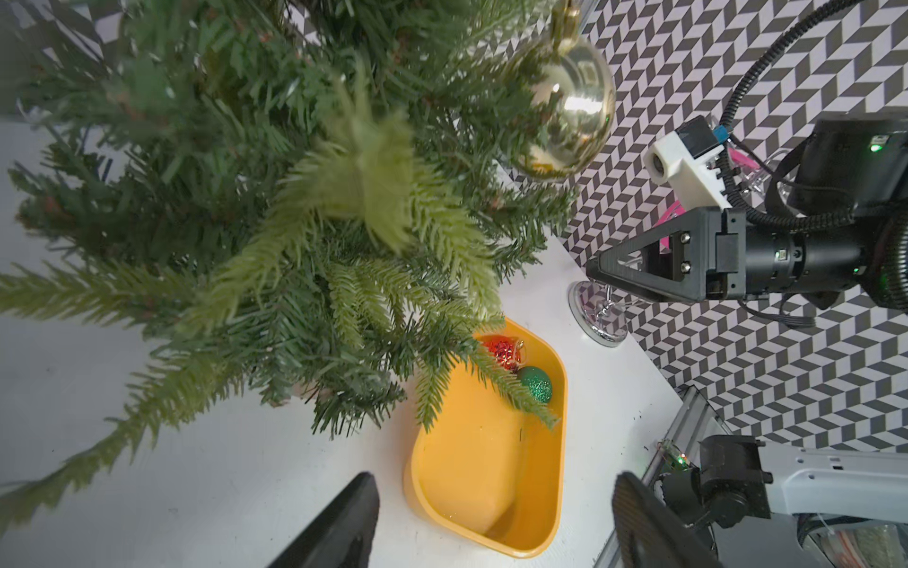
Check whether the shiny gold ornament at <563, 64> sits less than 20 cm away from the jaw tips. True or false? True
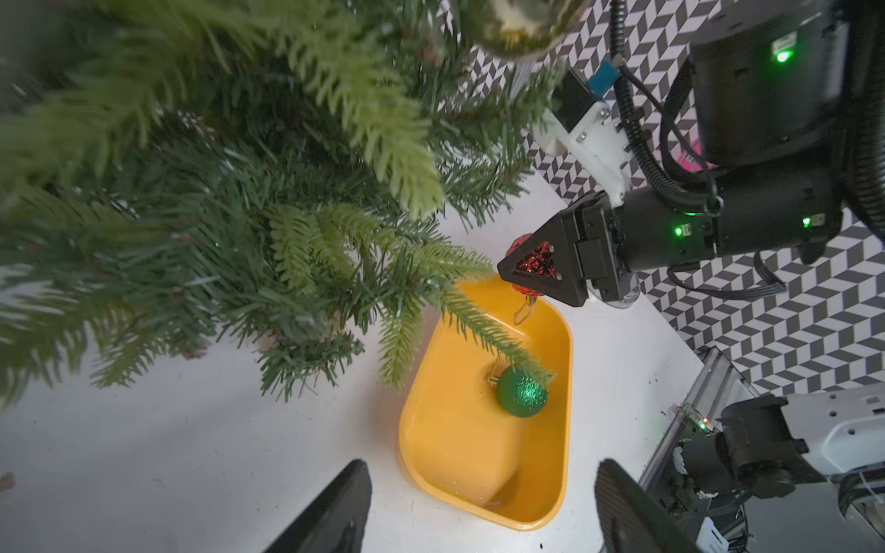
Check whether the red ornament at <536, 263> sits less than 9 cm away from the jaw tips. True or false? False
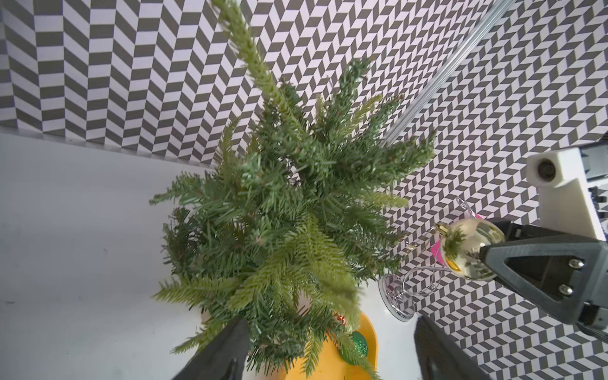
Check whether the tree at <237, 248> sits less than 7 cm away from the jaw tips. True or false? False
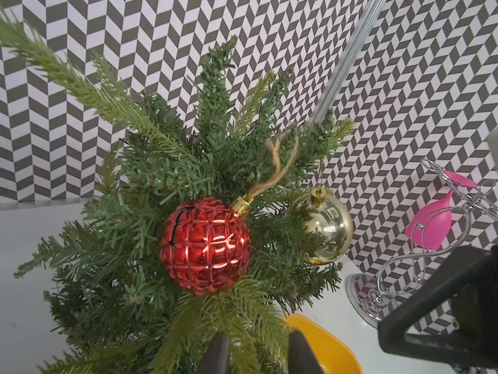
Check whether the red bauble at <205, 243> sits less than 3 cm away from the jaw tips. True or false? False
